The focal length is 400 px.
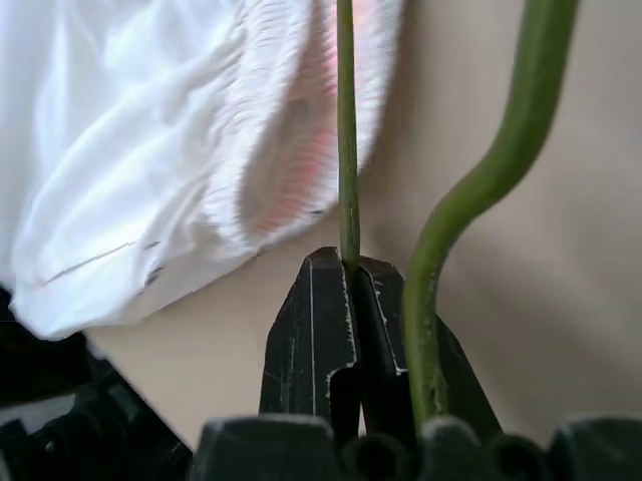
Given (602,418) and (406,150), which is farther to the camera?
(406,150)

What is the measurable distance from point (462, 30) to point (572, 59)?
2.8 cm

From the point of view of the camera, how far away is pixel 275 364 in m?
0.062

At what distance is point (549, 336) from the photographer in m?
0.102

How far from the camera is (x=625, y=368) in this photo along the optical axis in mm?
94

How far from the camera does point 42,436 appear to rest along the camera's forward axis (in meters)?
0.346

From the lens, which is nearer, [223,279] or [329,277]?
[329,277]

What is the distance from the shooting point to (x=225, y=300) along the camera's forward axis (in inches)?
6.44

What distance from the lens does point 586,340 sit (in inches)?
3.86

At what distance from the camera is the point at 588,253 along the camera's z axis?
9.7 centimetres

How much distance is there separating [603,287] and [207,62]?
0.504ft

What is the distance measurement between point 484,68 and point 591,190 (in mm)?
42

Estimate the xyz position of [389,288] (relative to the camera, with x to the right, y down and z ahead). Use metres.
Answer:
(0.013, 0.009, 0.070)

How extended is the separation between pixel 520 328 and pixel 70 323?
222 millimetres

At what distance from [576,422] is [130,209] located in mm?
200

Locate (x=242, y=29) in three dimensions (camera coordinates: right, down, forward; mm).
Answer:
(-27, -76, 142)

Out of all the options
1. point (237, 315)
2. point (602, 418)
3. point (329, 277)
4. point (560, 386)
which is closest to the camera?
point (602, 418)

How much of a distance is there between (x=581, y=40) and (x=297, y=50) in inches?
3.07

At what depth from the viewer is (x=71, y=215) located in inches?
9.24

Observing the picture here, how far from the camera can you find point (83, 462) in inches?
13.50

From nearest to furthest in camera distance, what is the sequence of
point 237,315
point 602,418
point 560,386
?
point 602,418, point 560,386, point 237,315

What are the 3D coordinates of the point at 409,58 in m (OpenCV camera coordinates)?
(0.027, -0.052, 0.113)

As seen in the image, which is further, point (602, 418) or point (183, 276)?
point (183, 276)
